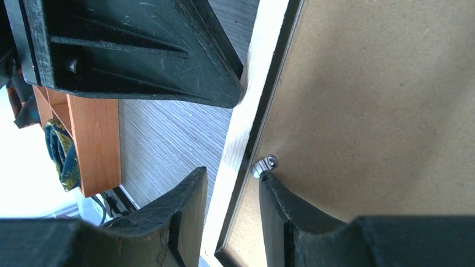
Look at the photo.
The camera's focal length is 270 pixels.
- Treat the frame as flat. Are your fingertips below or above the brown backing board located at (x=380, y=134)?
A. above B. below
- B
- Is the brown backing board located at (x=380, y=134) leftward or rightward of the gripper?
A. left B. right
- B
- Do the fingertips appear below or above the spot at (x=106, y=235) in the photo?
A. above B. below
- A
